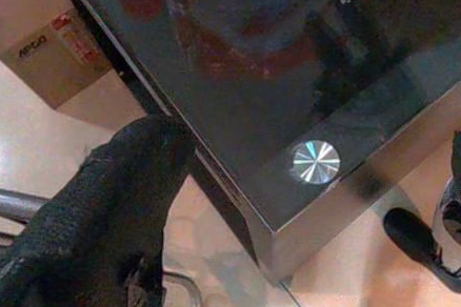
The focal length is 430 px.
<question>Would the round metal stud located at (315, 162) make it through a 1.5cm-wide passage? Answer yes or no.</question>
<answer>no</answer>
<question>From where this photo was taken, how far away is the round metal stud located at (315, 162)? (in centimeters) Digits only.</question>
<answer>27.1</answer>
